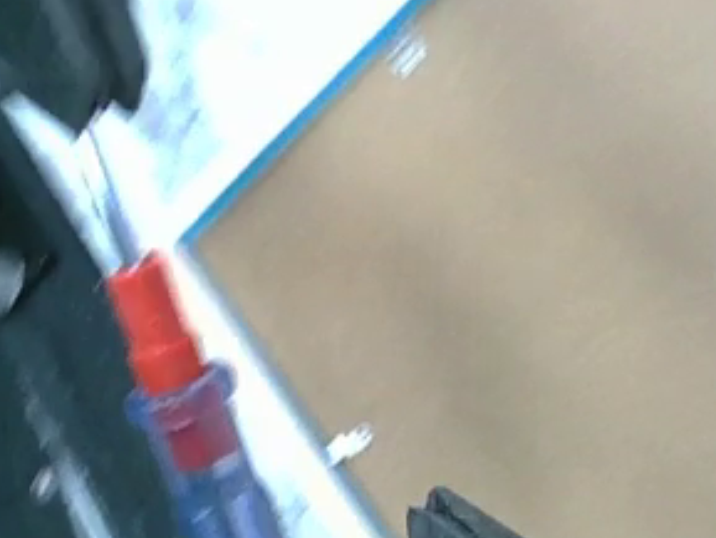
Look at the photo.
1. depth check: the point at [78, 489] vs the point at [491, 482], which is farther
the point at [78, 489]
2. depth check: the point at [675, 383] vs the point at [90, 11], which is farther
the point at [675, 383]
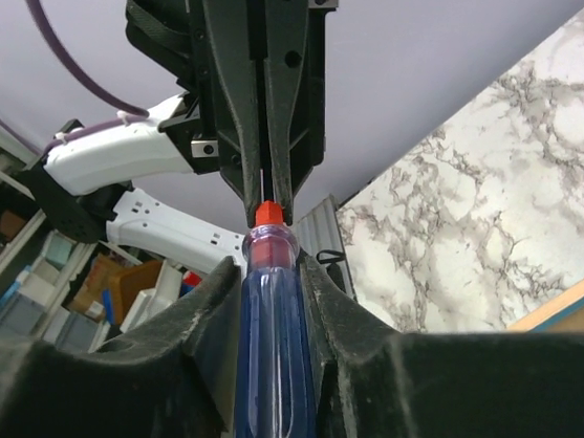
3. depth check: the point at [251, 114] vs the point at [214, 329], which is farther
the point at [251, 114]
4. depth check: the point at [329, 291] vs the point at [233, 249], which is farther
the point at [233, 249]
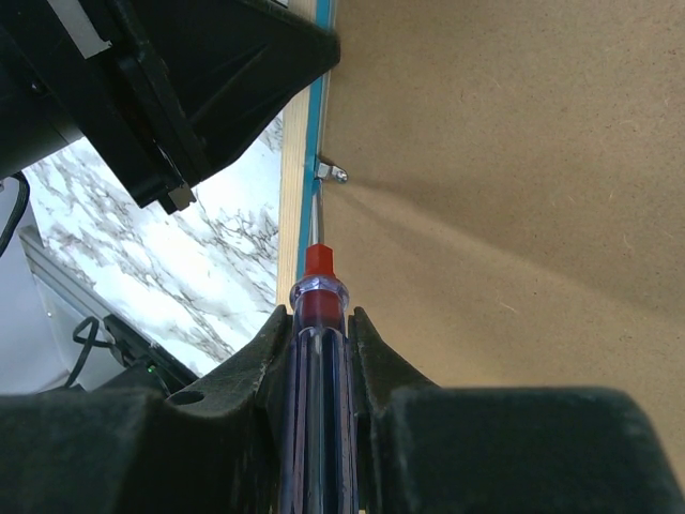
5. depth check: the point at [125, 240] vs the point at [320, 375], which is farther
the point at [125, 240]
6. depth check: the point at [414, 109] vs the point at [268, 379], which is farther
the point at [414, 109]
